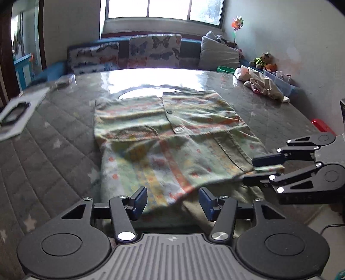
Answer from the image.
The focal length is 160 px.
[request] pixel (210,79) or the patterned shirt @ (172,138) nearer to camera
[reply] The nearer one is the patterned shirt @ (172,138).
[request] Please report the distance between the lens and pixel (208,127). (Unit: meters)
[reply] That's 0.332 m.
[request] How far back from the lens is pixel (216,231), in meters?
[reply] Approximately 0.063 m.
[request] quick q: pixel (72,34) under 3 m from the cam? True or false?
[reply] true
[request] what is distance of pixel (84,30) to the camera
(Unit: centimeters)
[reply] Pixel (84,30) sits about 127.5 cm away.
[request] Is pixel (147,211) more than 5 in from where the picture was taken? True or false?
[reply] true
